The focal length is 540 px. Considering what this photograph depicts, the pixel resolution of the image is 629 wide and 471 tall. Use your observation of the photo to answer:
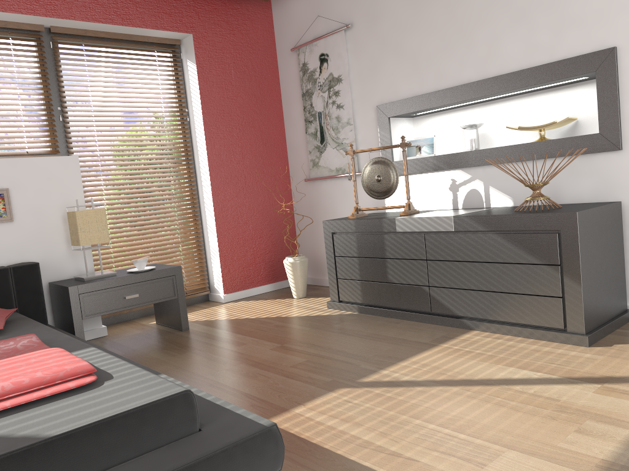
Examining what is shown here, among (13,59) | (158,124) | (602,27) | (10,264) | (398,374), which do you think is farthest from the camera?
(158,124)

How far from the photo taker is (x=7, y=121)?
138 inches

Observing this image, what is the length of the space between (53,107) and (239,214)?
155 centimetres

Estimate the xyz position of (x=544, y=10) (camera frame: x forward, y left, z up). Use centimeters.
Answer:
(294, -124, 121)

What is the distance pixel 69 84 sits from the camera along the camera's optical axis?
12.3 ft

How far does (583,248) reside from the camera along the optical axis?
244 centimetres

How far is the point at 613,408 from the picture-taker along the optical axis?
181cm

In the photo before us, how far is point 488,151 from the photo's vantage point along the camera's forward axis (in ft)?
10.8

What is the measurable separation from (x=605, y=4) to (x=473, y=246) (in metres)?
1.37

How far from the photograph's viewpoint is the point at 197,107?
4.26 meters

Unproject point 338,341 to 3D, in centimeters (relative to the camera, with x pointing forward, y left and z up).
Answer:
(292, -13, -57)

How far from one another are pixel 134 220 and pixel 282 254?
1291 millimetres

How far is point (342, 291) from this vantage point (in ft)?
11.9

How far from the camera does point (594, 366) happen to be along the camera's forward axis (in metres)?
2.19

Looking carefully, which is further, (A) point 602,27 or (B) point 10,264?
(B) point 10,264

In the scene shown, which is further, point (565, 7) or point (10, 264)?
point (10, 264)

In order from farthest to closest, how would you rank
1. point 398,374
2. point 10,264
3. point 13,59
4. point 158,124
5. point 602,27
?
1. point 158,124
2. point 13,59
3. point 10,264
4. point 602,27
5. point 398,374

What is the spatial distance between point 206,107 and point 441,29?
6.10ft

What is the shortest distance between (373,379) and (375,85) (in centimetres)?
234

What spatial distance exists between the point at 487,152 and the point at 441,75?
602 millimetres

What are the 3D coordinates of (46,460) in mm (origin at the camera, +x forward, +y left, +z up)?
(1273, 625, -527)

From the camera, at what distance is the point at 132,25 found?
12.7 ft
